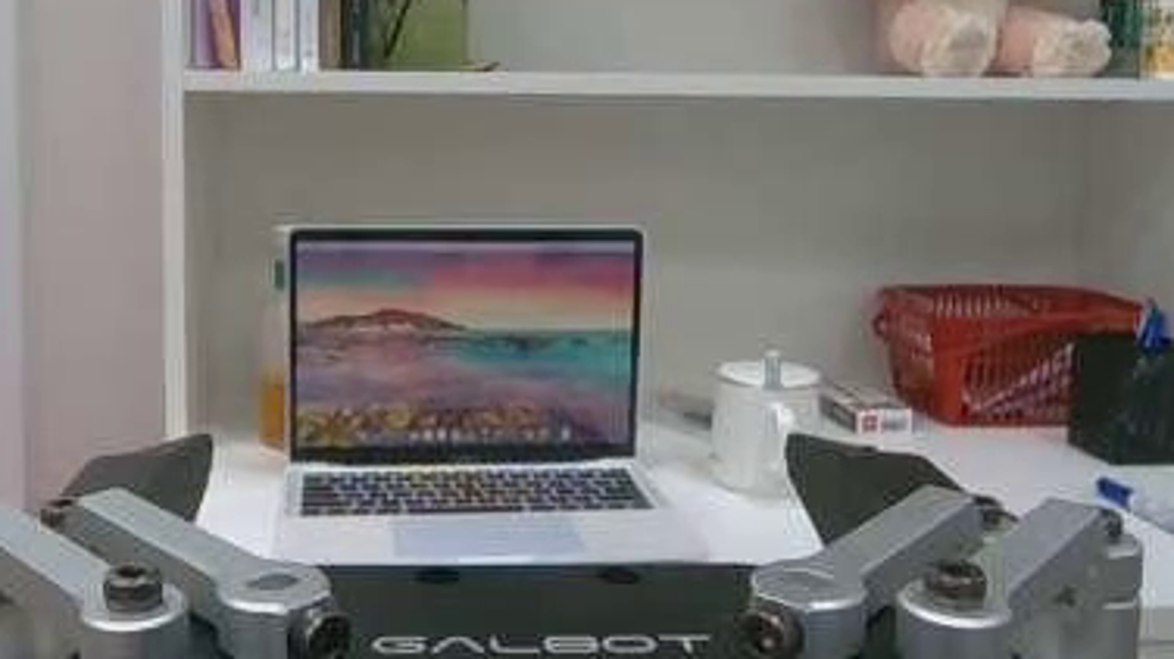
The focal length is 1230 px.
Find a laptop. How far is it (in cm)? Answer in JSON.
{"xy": [466, 360], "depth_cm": 104.1}
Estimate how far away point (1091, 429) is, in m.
1.13
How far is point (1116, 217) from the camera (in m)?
1.31
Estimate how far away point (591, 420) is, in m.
1.06
